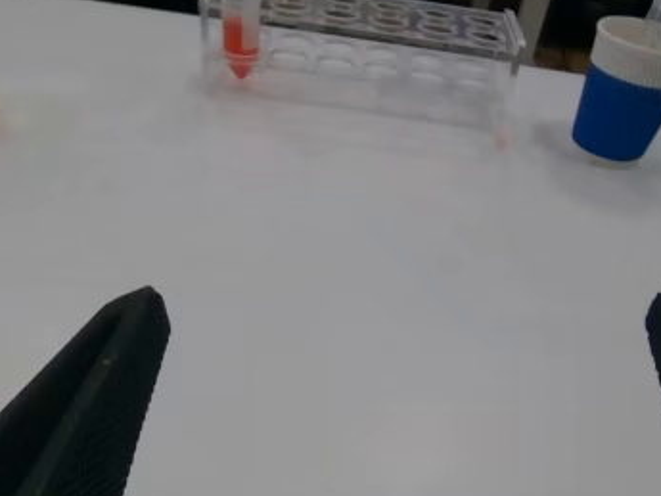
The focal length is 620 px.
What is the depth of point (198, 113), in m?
0.471
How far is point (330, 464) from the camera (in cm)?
26.5
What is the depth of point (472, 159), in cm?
47.0
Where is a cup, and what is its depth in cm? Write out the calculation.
Pixel: (648, 54)
Endpoints: (621, 161), (656, 23)
Apparent size = √((656 - 621)² + (161 - 23)²) = 142 px
True size ≈ 10.1 cm
Depth = focal length · true size / apparent size = 620 · 10.1 / 142 = 44.1 cm
